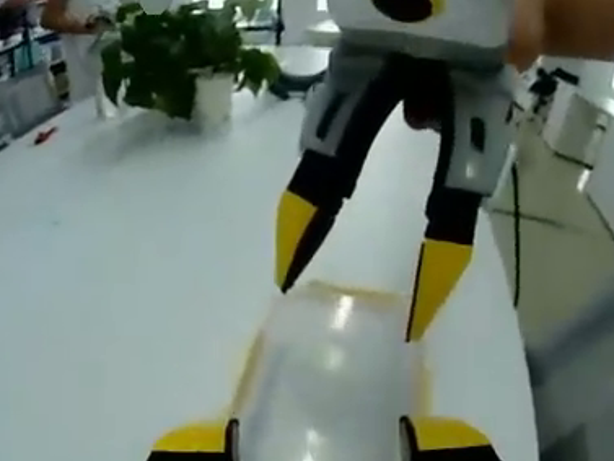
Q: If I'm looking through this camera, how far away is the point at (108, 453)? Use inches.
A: ~7.5 in
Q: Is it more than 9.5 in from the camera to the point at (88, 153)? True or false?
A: True
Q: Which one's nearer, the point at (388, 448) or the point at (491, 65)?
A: The point at (491, 65)
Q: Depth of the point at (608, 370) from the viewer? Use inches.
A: ~7.7 in
